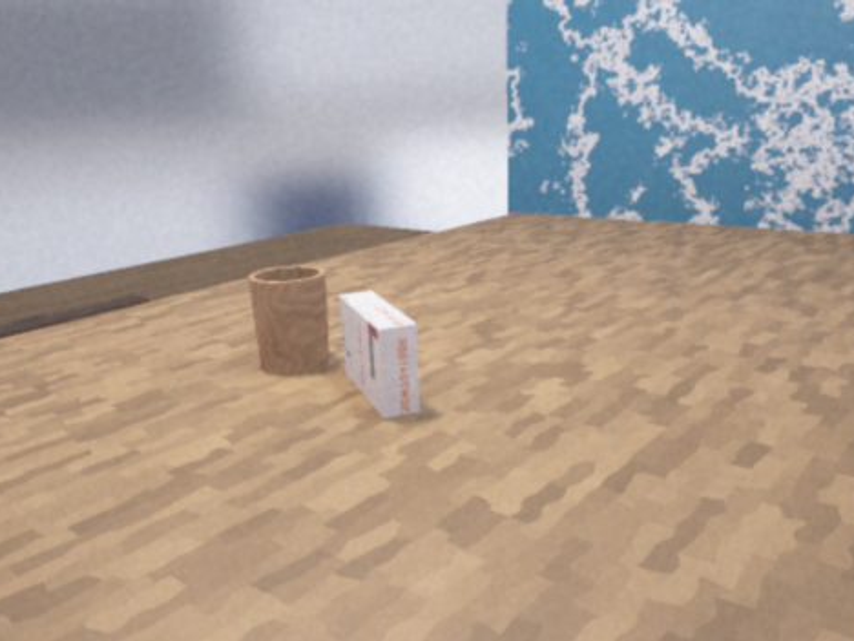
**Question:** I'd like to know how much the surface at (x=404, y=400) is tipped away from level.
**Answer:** 90°

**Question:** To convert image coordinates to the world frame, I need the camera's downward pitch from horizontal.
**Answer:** 16°

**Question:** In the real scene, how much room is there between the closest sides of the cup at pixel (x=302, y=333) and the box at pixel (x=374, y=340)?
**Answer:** 2 cm

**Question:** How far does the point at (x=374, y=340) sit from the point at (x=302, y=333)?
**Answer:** 10 cm

